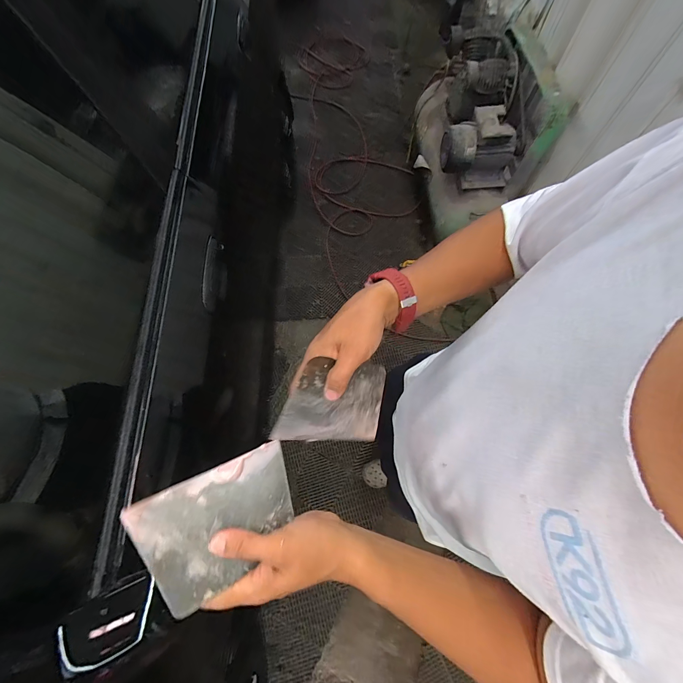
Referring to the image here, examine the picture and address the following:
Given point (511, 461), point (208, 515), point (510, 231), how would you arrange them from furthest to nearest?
point (510, 231) > point (208, 515) > point (511, 461)

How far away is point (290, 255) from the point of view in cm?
182.5

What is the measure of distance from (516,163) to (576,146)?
21.0cm

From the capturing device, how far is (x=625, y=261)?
8.71 inches

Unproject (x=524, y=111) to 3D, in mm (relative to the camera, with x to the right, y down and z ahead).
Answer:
(790, -992, 1352)

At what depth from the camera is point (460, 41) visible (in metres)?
1.354

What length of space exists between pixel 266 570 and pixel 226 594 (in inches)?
1.59

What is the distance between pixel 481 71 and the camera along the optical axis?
125.4cm

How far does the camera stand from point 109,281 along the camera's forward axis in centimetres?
184.3

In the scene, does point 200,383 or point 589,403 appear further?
point 200,383

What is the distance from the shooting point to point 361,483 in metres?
1.422

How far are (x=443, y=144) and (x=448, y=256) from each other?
1.148 metres

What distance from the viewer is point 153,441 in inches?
37.91

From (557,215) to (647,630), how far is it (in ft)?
1.049

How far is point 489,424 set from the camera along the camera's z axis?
295 mm

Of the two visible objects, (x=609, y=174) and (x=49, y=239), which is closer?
(x=609, y=174)

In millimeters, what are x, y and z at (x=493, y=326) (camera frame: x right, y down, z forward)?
(167, -16, 343)

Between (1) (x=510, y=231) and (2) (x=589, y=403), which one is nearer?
(2) (x=589, y=403)

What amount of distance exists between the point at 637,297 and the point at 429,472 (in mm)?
287

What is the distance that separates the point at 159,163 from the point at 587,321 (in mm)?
881

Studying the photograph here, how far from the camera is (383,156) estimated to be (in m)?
2.239

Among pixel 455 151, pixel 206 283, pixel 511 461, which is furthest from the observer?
pixel 455 151

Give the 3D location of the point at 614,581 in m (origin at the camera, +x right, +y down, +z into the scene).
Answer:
(0.165, 0.145, 0.189)
